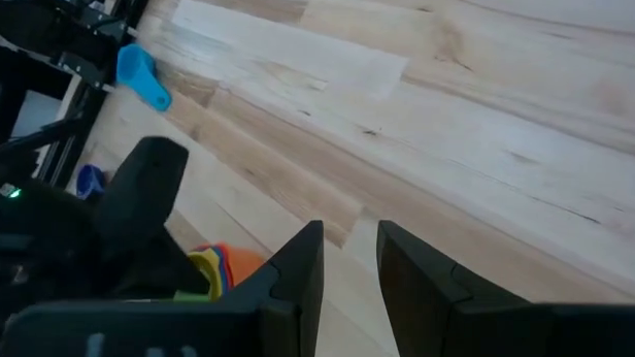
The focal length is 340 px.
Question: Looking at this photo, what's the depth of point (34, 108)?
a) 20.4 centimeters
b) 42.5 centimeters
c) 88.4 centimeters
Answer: c)

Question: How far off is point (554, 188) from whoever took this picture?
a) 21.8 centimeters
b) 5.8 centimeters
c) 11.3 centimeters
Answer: a)

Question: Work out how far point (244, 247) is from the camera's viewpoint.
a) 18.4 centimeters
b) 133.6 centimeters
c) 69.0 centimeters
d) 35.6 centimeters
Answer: d)

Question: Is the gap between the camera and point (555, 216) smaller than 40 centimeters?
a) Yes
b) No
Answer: a)

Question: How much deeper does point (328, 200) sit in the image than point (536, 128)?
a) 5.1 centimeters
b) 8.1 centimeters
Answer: b)

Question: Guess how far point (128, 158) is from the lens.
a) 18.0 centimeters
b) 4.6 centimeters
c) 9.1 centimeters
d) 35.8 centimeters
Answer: a)

